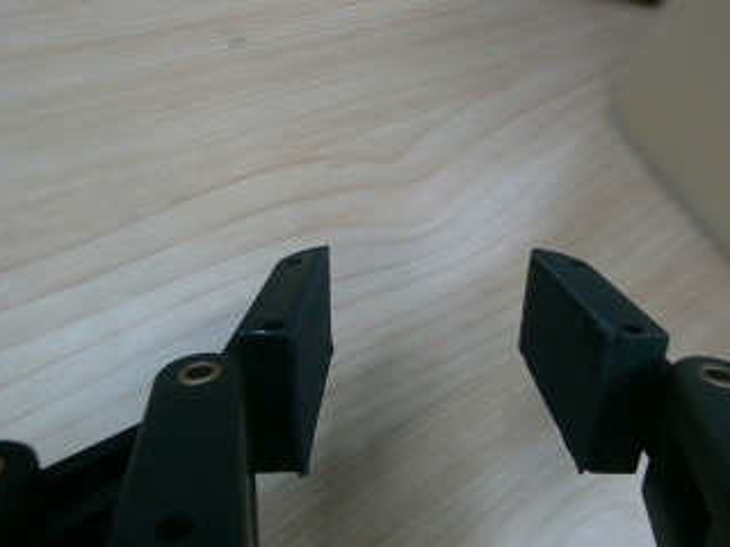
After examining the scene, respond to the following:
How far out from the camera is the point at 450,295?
5.57 inches

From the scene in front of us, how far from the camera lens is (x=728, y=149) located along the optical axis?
15.4 cm

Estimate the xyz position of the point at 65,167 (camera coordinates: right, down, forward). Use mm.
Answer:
(-90, -32, 151)

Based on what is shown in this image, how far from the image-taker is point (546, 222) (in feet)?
0.51

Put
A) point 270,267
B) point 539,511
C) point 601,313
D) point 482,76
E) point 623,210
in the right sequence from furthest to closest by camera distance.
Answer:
point 482,76 → point 623,210 → point 270,267 → point 539,511 → point 601,313

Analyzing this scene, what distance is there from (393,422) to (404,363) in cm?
1.6

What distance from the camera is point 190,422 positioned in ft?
0.20

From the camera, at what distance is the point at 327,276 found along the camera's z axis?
106 millimetres

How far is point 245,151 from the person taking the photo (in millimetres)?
159

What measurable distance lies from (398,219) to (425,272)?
1.9 centimetres

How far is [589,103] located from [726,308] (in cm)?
8.8

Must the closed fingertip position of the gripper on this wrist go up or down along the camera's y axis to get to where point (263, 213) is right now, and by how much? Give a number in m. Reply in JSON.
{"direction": "up", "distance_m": 0.026}

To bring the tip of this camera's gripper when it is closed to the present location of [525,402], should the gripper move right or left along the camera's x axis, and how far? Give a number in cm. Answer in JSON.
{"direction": "right", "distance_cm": 2.8}

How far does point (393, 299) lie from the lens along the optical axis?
0.14 meters

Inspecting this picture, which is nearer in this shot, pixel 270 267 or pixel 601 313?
pixel 601 313

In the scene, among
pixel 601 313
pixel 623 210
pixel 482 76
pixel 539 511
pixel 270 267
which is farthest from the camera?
pixel 482 76

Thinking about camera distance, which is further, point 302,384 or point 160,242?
point 160,242

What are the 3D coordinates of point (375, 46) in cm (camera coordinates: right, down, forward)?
(0.4, -8.6, 18.8)

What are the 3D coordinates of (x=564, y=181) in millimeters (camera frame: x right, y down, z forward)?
(68, -31, 165)

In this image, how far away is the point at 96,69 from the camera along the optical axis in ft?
0.56

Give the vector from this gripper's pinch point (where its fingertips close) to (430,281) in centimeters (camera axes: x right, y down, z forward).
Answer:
(0.5, -0.5, 3.0)

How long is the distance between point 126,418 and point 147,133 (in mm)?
89

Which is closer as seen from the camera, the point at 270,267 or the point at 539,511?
the point at 539,511

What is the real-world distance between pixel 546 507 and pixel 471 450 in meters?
0.02

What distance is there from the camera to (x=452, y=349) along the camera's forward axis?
134 millimetres

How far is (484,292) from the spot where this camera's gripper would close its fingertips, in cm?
3.6
